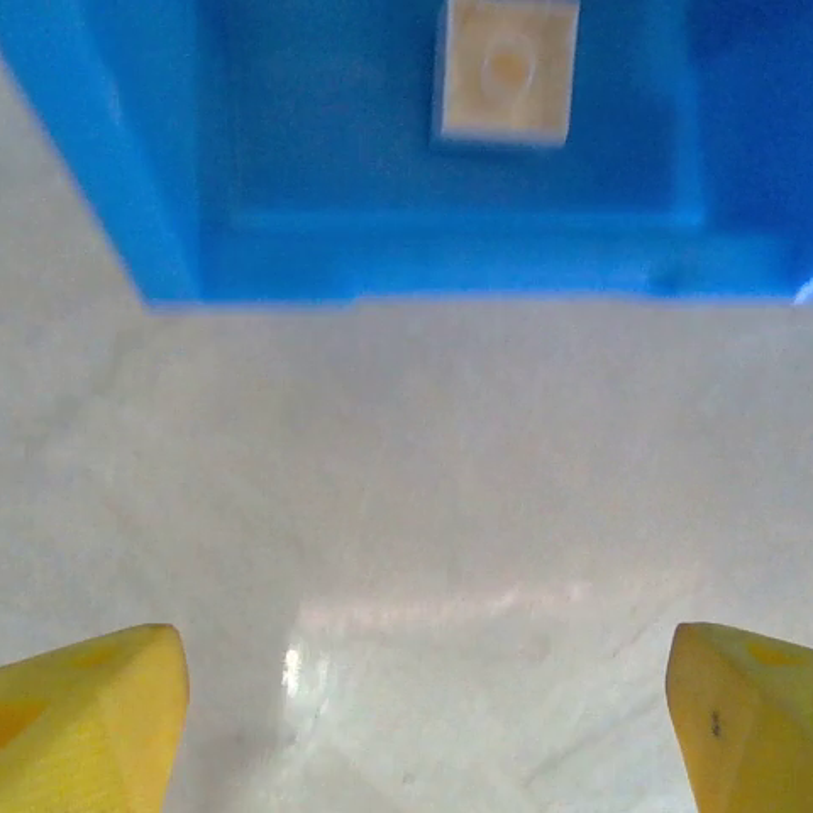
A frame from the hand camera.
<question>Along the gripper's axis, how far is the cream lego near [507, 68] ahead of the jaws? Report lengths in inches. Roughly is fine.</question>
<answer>Ignoring sideways offset, the cream lego near [507, 68] is ahead of the fingertips along the gripper's pointing direction by 4 inches.</answer>
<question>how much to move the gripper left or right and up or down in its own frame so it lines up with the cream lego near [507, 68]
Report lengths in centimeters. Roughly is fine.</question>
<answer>In the tool frame, pointing the fingers straight at the cream lego near [507, 68] calls for a shift of 2 centimeters right and 8 centimeters up.</answer>
